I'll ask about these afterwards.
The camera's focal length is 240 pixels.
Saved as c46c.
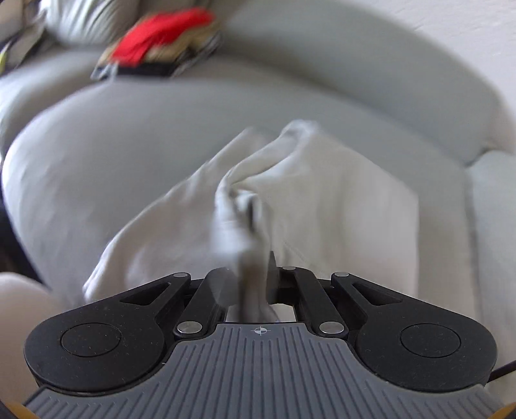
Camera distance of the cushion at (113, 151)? 27.4 cm
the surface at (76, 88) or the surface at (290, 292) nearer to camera the surface at (290, 292)
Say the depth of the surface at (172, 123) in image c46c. 34.5 cm
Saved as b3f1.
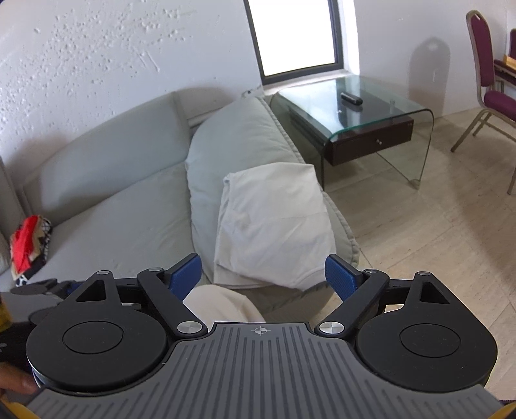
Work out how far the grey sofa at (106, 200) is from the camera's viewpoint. 80.4 cm
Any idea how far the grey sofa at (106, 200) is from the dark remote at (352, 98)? 100.7 cm
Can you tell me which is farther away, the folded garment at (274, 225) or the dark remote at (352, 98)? the dark remote
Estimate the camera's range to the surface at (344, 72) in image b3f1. 100.5 cm
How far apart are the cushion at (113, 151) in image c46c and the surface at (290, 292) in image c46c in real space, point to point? 30.5 cm
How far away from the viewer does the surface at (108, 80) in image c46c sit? 43.3 cm
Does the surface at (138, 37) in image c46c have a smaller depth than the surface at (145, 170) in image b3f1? yep
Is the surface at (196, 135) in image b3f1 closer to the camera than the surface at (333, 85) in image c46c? nope
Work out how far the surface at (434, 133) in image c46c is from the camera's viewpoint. 45.9 cm
